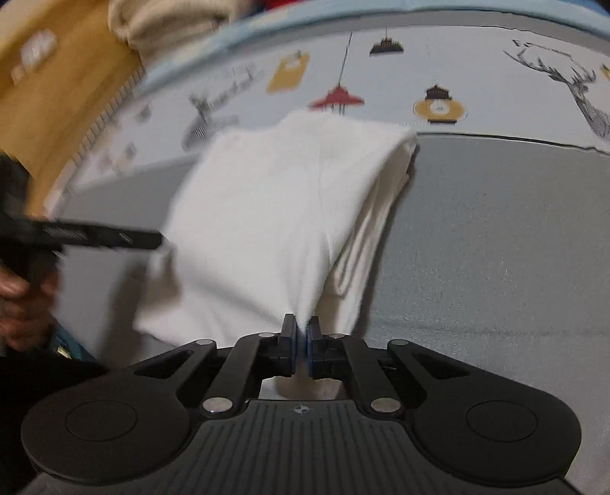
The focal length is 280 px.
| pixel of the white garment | 275,213 |
